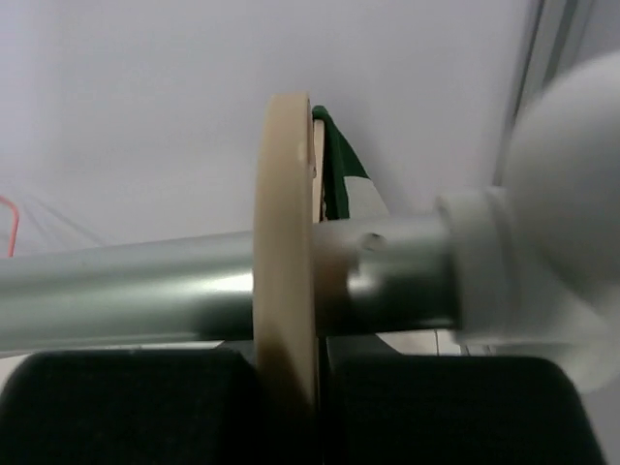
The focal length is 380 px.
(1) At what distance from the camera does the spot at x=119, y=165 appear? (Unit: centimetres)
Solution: 38 centimetres
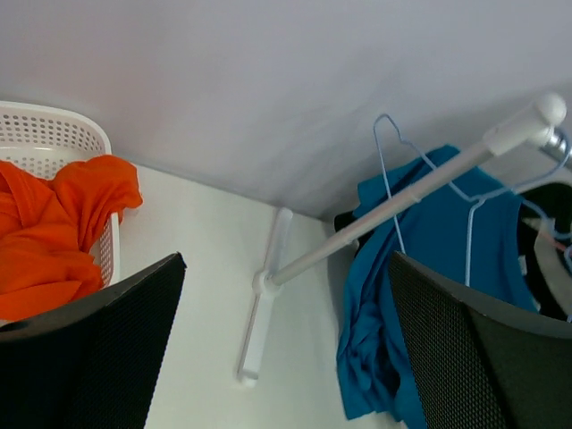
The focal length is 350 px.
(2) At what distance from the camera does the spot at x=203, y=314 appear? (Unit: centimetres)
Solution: 61 centimetres
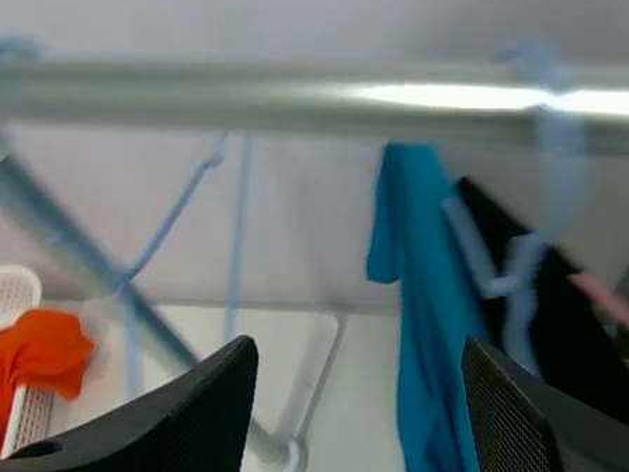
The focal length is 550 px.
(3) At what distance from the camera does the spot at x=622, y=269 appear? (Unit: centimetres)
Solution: 55 centimetres
